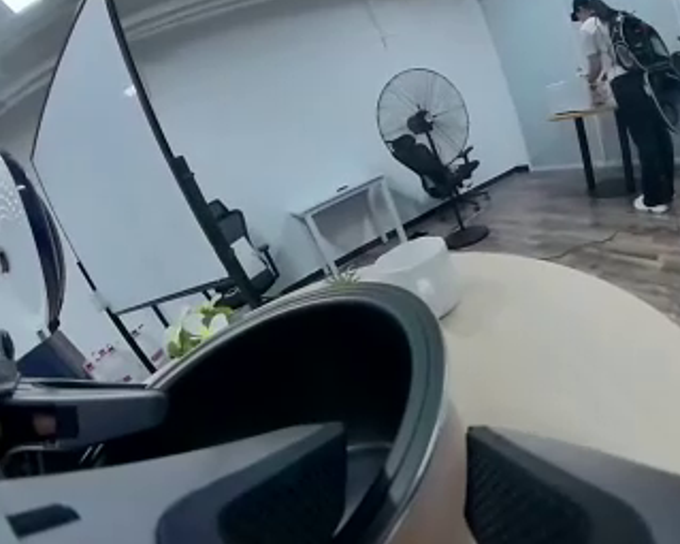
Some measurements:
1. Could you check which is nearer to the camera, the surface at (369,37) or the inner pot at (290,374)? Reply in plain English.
The nearer one is the inner pot at (290,374).
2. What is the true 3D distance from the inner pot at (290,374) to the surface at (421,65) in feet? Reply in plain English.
That's roughly 13.0 feet.
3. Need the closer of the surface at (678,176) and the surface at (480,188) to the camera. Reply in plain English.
Looks like the surface at (678,176).
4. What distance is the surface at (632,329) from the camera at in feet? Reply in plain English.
The camera is 0.7 feet from the surface at (632,329).
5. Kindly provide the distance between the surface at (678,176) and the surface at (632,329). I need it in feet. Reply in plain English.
Roughly 9.8 feet.
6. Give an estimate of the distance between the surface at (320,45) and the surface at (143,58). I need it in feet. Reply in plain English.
roughly 5.7 feet
